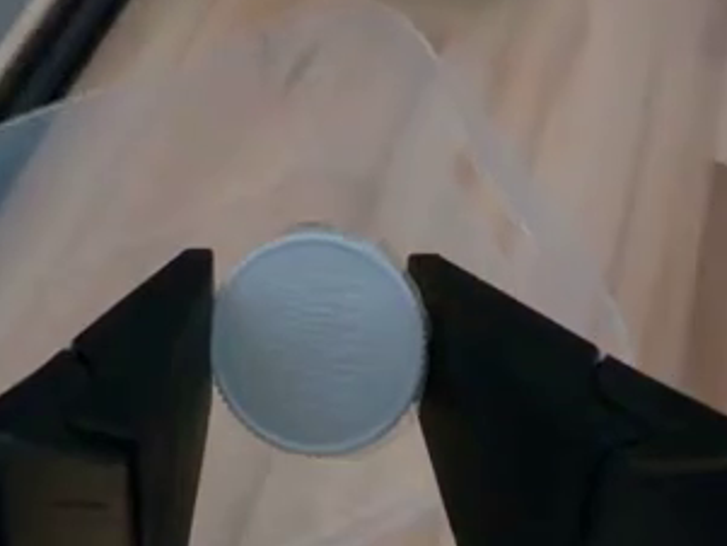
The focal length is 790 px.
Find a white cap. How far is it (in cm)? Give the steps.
Pixel: (320, 310)
Edges: (318, 230), (318, 455)
Span in the image = 455 - 230 = 225 px
Actual span ~ 2.8 cm
Depth = focal length * actual span / span in the image = 790 * 2.8 / 225 = 9.8 cm
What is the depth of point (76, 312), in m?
0.283
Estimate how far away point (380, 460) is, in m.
0.254
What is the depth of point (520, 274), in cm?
28.6
